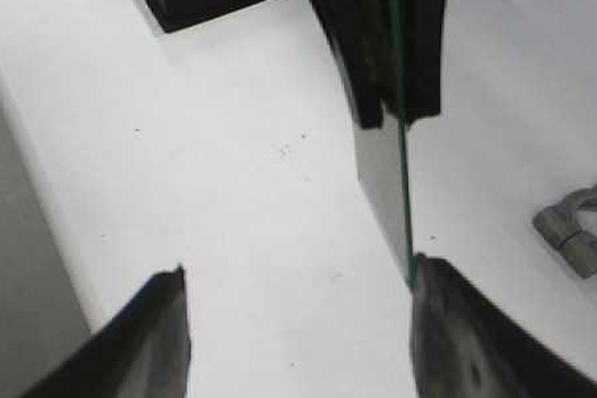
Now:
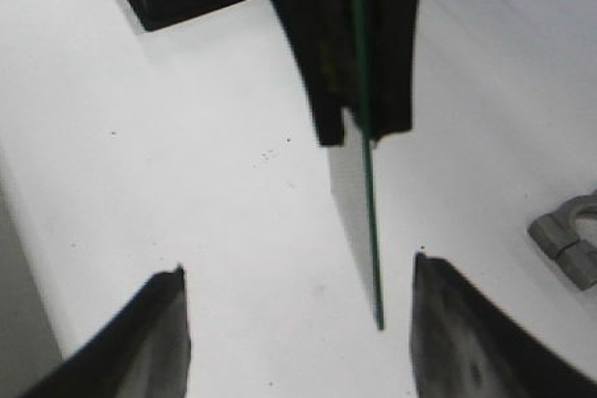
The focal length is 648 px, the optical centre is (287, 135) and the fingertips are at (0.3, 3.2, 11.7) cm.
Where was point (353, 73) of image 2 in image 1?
[391, 64]
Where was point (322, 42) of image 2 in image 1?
[364, 38]
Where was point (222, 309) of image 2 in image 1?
[243, 295]
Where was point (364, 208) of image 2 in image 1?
[398, 188]
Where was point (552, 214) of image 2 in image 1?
[555, 206]
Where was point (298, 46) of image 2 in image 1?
[343, 42]
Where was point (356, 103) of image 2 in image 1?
[393, 91]
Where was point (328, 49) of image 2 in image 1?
[369, 44]
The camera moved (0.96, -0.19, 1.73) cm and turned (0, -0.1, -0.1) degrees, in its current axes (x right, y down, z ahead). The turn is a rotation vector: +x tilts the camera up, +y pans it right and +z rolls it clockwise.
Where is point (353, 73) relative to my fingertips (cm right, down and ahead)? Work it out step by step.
Same point in image 1: (391, 64)
Lens distortion: small
With the camera's turn undone = (391, 64) rotated by (0, 0.1, 0.1) degrees = (392, 64)
Parallax in x = 392 - 353 = 39 px
Pixels from centre = 392 - 287 = 105 px
Depth = (focal length * move right - pixels from centre * move ahead) / parallax = (648 * 0.96 - 105 * 1.73) / 39 = (622.08 - 181.65) / 39 = 440.43 / 39 = 11.3 cm
Right of the camera = (x - centre x) * depth / focal length = (353 - 287) * 11.3 / 648 = 1.2 cm
Down from the camera = (y - centre y) * depth / focal length = (73 - 135) * 11.3 / 648 = -1.1 cm
From the fingertips = (right, down, depth) - fingertips = (1.2, -1.1, 11.3) - (0.3, 3.2, 11.7) = (0.9, -4.3, -0.4) cm
If I closed now, would that point be between the fingertips? no
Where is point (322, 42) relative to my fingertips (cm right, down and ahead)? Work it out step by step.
Same point in image 1: (364, 38)
Lens distortion: small
With the camera's turn undone = (364, 38) rotated by (0, 0.1, 0.1) degrees = (365, 38)
Parallax in x = 365 - 322 = 43 px
Pixels from centre = 365 - 287 = 78 px
Depth = (focal length * move right - pixels from centre * move ahead) / parallax = (648 * 0.96 - 78 * 1.73) / 43 = (622.08 - 134.94) / 43 = 487.14 / 43 = 11.3 cm
Right of the camera = (x - centre x) * depth / focal length = (322 - 287) * 11.3 / 648 = 0.6 cm
Down from the camera = (y - centre y) * depth / focal length = (42 - 135) * 11.3 / 648 = -1.6 cm
From the fingertips = (right, down, depth) - fingertips = (0.6, -1.6, 11.3) - (0.3, 3.2, 11.7) = (0.3, -4.8, -0.4) cm
If I closed now, would that point be between the fingertips? no
